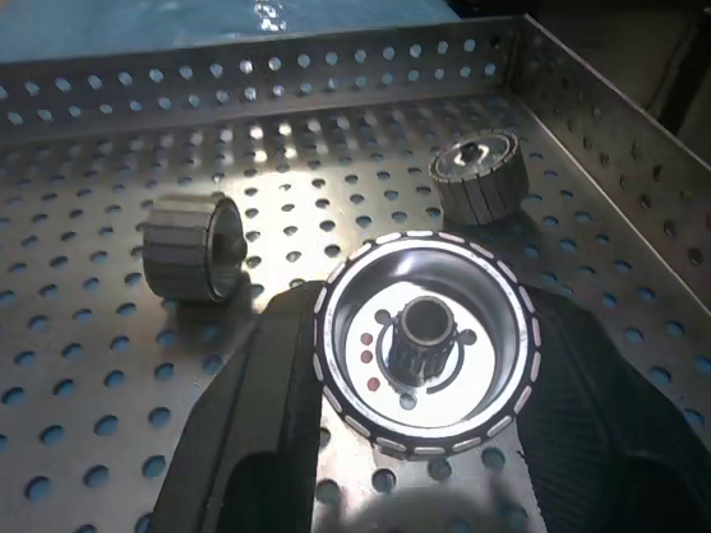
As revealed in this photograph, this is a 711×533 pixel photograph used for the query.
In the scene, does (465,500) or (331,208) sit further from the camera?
(331,208)

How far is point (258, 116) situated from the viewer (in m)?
0.265

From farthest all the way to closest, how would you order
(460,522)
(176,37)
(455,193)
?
(176,37) > (455,193) > (460,522)

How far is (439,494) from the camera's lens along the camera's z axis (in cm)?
12.9

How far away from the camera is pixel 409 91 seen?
0.889 feet

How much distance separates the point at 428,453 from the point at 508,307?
2.8 cm

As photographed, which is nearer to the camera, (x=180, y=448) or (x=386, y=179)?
(x=180, y=448)

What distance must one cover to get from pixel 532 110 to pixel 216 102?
0.166 metres

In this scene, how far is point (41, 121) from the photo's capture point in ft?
0.852

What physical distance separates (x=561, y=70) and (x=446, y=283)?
0.184m

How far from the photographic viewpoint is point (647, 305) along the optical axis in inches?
6.64

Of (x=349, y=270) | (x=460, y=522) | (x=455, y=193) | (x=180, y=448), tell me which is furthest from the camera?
(x=455, y=193)

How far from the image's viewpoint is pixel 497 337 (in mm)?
88

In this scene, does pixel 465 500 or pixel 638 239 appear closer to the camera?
pixel 465 500

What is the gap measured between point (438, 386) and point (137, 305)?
0.128 metres

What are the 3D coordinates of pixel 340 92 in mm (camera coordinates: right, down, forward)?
(-8, -94, 268)

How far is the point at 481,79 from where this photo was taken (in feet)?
0.898

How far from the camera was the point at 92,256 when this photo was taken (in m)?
0.196

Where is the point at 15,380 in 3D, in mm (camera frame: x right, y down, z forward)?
(-107, 36, 157)

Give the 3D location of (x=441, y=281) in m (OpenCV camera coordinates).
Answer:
(0.016, 0.003, 0.093)

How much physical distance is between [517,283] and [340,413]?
37 mm

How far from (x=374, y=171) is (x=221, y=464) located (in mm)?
181

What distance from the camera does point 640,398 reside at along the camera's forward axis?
68 millimetres
